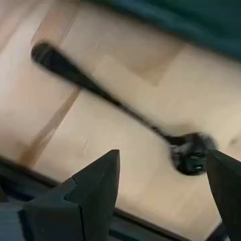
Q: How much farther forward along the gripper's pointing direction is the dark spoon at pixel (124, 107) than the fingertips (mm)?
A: 68mm.
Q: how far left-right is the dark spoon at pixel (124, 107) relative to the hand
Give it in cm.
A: Left by 2.7cm.
